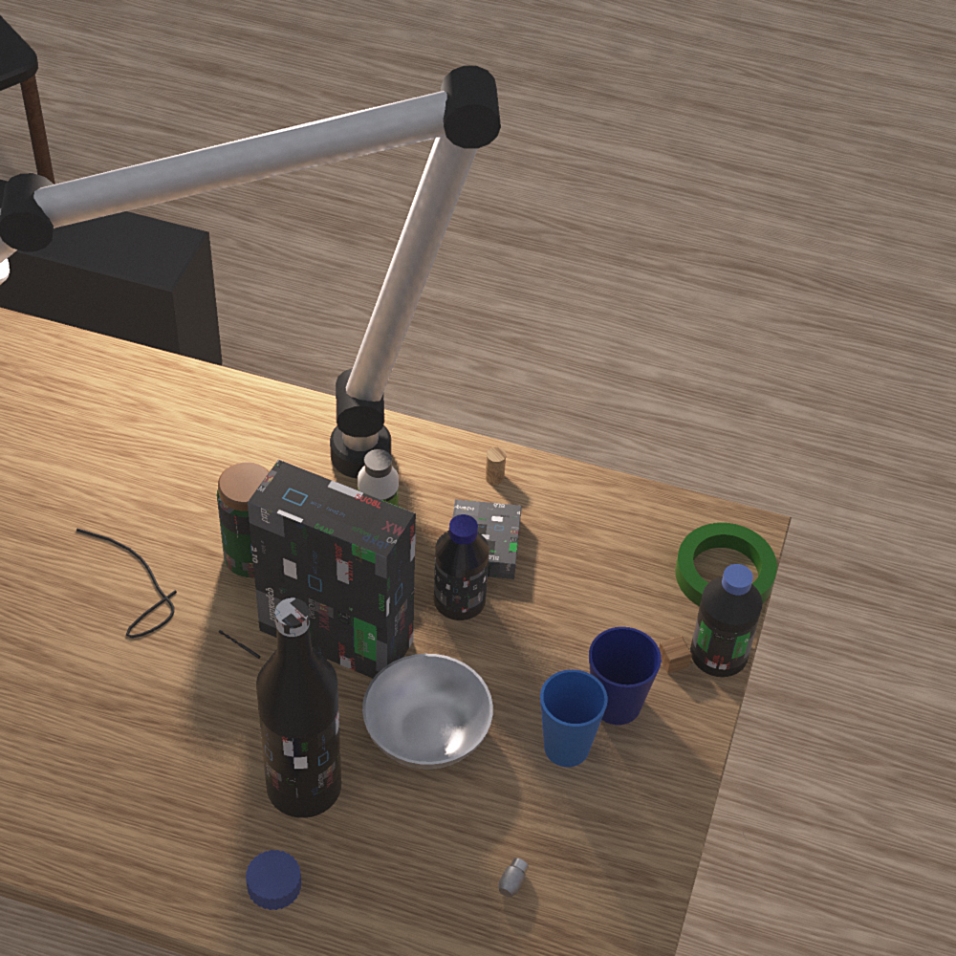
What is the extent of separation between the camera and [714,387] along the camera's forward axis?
10.874 ft

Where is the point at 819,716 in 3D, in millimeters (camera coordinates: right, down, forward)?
(537, 375, 2873)

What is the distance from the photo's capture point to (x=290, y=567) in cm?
184.8

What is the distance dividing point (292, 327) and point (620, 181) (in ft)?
2.507

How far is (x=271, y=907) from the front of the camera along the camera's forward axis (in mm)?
1757

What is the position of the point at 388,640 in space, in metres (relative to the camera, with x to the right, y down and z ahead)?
(-0.092, 0.167, 1.873)

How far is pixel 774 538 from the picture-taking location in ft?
6.809

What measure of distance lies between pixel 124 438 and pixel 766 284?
5.563ft

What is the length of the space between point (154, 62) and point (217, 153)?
2186 millimetres

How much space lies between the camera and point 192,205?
11.720 ft

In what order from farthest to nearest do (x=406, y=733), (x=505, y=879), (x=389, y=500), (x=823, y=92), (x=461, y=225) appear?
1. (x=823, y=92)
2. (x=461, y=225)
3. (x=389, y=500)
4. (x=406, y=733)
5. (x=505, y=879)

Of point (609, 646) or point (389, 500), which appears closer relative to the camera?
point (609, 646)

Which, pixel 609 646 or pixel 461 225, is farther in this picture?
pixel 461 225

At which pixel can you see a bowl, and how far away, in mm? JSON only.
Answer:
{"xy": [427, 710], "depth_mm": 1907}

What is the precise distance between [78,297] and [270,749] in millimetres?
1490

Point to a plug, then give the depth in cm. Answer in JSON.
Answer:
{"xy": [513, 878], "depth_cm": 176.9}

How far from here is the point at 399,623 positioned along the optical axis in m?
1.887

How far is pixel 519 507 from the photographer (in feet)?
6.740

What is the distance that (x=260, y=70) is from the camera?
3846mm
